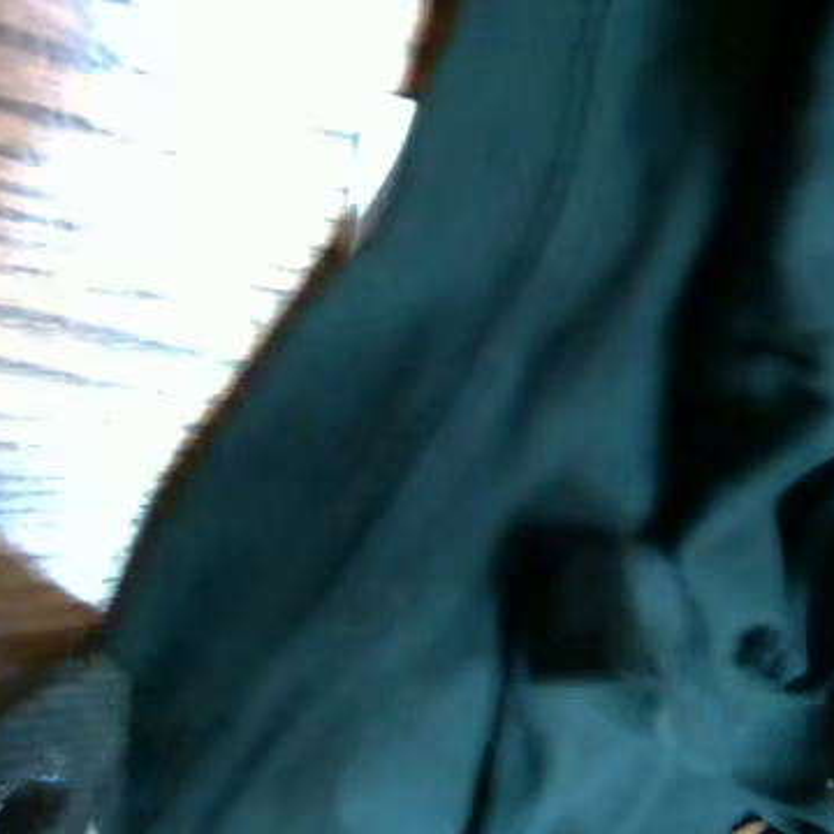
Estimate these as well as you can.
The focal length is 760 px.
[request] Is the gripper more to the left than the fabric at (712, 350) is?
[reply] Yes
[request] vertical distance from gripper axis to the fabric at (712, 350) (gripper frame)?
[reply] Up by 0.031 m
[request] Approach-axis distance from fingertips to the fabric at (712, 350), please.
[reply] 0.038 m
